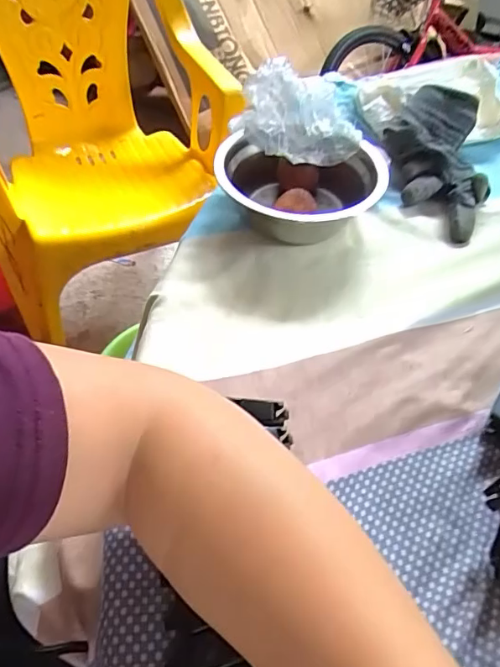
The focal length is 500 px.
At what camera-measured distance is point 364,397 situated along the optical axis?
32.2 centimetres

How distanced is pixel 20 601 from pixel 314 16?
2.256 m

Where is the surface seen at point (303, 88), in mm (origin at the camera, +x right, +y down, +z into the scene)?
(45, -208, 426)

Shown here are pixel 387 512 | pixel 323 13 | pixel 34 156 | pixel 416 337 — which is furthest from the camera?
pixel 323 13

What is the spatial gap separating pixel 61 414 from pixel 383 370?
21.9 cm

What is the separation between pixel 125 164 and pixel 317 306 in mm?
1058

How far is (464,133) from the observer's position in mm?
490

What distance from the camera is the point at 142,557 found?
0.853 ft

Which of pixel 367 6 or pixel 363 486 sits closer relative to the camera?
pixel 363 486

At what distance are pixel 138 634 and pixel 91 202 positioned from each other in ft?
3.851

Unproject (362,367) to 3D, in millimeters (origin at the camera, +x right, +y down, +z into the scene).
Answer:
(75, 23, 335)

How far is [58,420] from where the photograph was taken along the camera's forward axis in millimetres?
181

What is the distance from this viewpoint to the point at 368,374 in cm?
33.2

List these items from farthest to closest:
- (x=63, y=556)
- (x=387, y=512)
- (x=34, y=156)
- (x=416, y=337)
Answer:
(x=34, y=156), (x=416, y=337), (x=63, y=556), (x=387, y=512)

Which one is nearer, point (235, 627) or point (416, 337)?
point (235, 627)

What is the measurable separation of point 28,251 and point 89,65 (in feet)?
1.863

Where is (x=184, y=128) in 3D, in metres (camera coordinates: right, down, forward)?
(-0.273, -0.851, 2.080)

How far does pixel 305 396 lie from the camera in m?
0.321

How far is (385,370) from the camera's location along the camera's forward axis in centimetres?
33.5

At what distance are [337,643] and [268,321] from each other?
0.769 ft

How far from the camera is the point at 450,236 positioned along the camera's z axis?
16.92 inches

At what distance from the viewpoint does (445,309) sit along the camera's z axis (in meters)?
0.366

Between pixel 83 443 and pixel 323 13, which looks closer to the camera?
pixel 83 443
